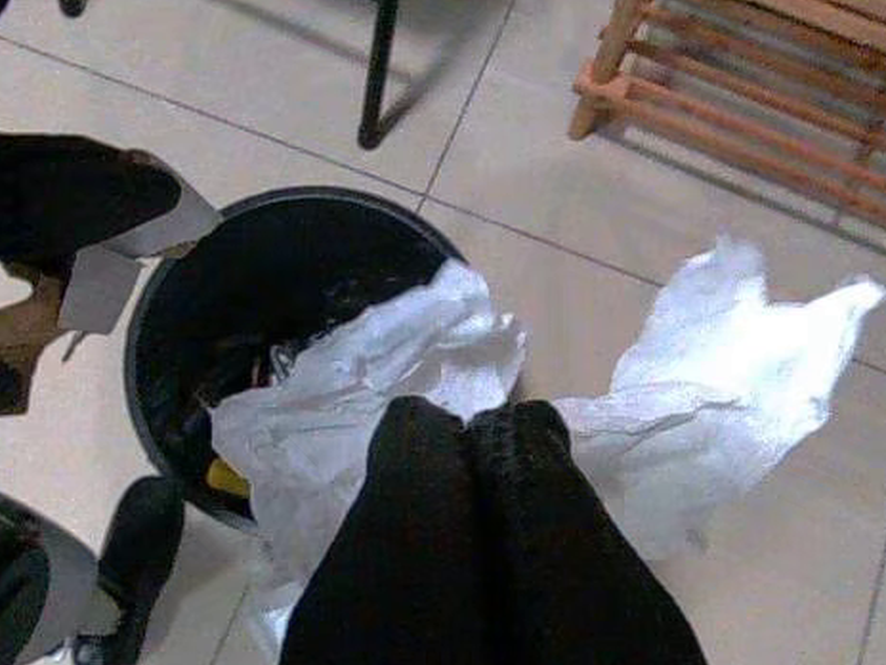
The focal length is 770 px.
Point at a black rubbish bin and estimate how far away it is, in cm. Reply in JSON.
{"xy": [298, 260], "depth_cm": 61.5}
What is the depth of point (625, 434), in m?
0.109
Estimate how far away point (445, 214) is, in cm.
80.1
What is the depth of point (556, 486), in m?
0.073
